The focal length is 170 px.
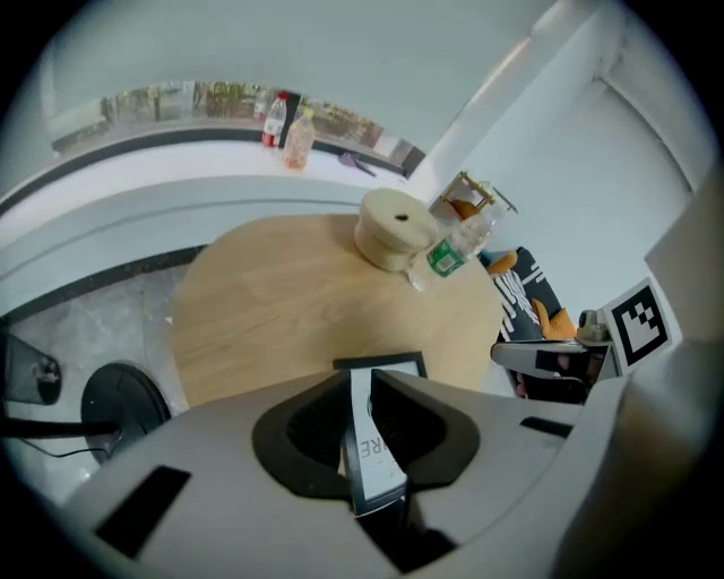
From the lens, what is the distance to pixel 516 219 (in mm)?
1471

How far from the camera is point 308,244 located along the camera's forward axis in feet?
1.003

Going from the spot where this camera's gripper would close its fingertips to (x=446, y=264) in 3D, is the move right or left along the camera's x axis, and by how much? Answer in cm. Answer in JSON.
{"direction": "right", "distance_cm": 15.4}

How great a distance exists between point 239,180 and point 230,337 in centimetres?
52.8

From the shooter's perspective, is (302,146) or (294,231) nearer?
(294,231)

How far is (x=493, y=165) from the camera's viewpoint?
1.078 m

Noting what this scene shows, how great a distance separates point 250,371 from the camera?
173 millimetres

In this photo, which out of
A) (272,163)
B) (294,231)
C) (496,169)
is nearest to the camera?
(294,231)

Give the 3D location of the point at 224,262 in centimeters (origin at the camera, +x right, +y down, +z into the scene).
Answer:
(-21.0, -3.7, 21.7)

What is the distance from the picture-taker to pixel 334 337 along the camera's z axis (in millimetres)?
245

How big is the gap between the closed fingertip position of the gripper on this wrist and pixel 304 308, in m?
0.168

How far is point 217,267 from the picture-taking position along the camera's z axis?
0.684ft

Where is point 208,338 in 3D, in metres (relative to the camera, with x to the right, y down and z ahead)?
(-0.192, 0.065, 0.165)

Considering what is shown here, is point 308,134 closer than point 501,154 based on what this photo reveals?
Yes

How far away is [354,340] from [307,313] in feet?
0.273

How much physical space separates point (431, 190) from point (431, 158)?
0.242 meters

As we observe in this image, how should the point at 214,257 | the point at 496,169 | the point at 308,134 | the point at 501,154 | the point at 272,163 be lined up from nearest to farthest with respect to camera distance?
the point at 214,257
the point at 308,134
the point at 272,163
the point at 501,154
the point at 496,169

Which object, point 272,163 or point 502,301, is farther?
point 502,301

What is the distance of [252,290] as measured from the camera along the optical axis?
222 mm

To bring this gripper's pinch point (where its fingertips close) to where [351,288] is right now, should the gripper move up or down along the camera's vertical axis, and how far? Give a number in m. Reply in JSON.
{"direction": "up", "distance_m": 0.050}

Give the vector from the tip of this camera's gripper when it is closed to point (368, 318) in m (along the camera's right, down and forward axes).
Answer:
(0.000, 0.000, 0.178)

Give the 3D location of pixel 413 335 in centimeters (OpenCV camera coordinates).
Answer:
(9.6, 9.3, 31.4)

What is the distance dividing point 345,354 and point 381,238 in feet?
0.655

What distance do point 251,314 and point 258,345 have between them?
0.141 ft

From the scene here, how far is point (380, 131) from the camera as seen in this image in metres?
0.917

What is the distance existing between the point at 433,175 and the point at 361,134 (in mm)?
600

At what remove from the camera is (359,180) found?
77.4 cm
